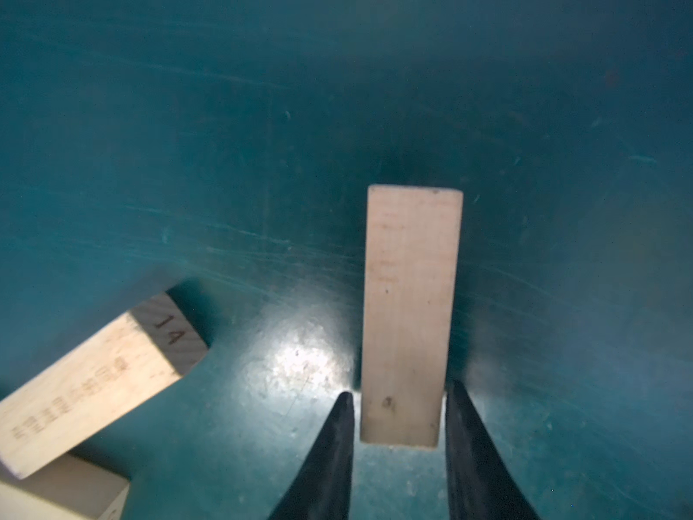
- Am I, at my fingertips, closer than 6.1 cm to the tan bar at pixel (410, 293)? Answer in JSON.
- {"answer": true}
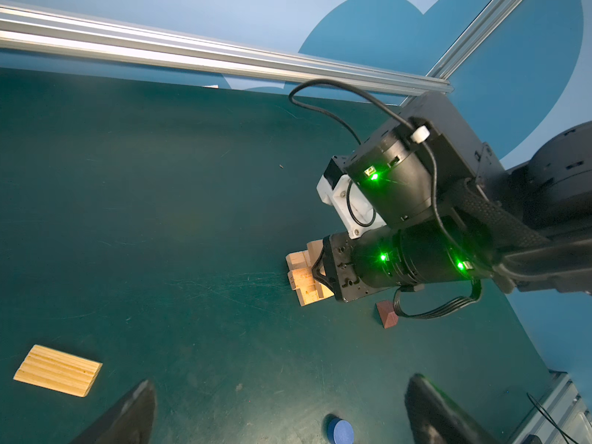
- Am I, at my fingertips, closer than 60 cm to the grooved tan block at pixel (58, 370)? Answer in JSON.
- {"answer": true}
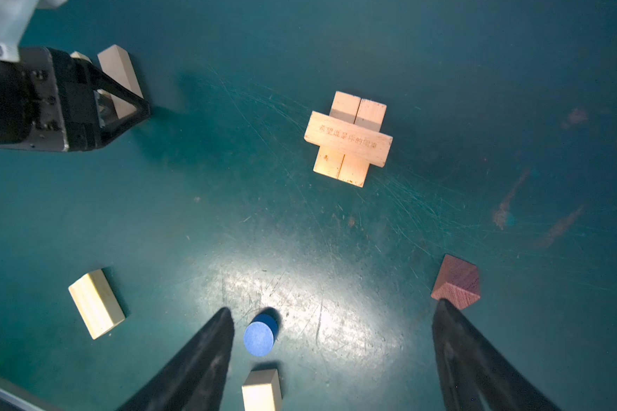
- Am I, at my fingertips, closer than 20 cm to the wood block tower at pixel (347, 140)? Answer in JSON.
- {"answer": true}
